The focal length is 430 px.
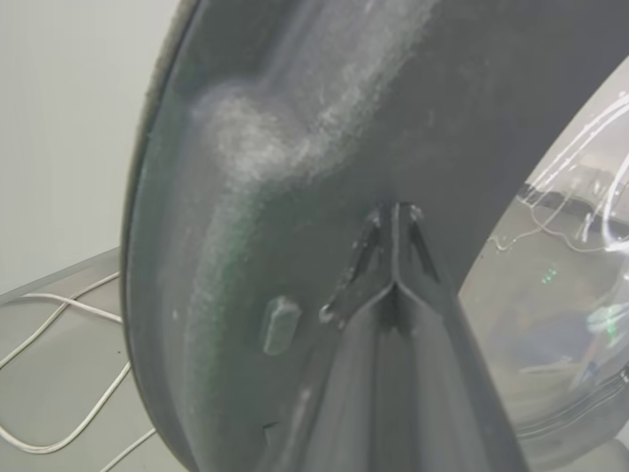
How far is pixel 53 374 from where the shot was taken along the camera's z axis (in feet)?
2.567

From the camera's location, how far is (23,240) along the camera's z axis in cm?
80.0

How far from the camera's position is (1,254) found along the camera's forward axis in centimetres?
79.3

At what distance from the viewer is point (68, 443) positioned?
68.8 cm

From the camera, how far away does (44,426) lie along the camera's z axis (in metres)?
0.711
